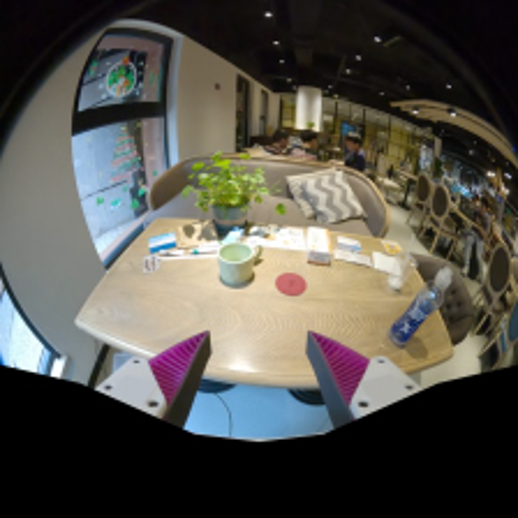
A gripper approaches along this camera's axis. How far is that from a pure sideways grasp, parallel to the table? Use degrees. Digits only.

38

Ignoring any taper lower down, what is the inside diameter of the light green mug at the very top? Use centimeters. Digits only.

9.2

